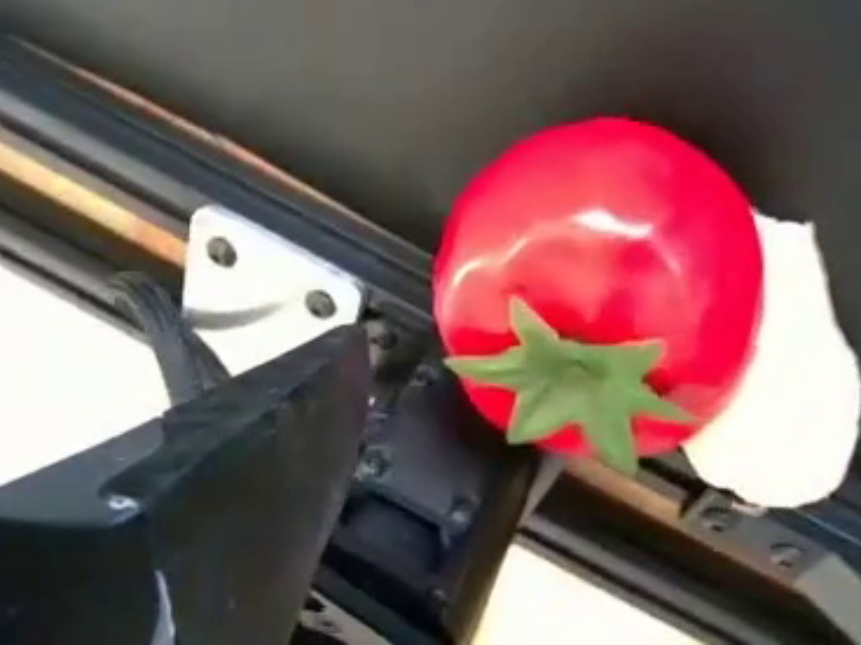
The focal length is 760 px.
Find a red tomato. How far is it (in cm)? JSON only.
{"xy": [602, 244], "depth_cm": 13.3}
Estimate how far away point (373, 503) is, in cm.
16.0
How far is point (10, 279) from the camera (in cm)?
25.5
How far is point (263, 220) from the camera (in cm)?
20.5
